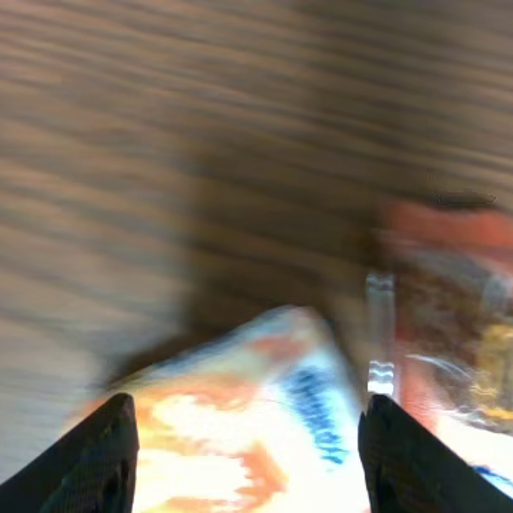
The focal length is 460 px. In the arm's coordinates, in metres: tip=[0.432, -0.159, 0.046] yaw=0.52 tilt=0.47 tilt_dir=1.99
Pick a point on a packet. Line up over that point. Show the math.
Packet: at (248, 408)
Spot straight below the gripper: (236, 373)
Offset right in the image ≈ 0.003 m
Offset up in the image ≈ -0.010 m
Image right, in the arm's axes = (cos(yaw), sin(yaw)) = (cos(0.52), sin(0.52)) = (0.868, 0.497)
Image up, in the arm's axes = (-sin(yaw), cos(yaw)) = (-0.497, 0.868)
Move = offset right · image right + offset up · image up = 0.003 · (0.868, 0.497) + (-0.010) · (-0.497, 0.868) = (0.008, -0.007) m
New position = tip + move = (0.432, -0.159) + (0.008, -0.007) = (0.440, -0.166) m
Length of the move = √(0.008² + (-0.007)²) = 0.011 m
Lined up to begin with (within 0.02 m)? 0.011 < 0.02, so yes
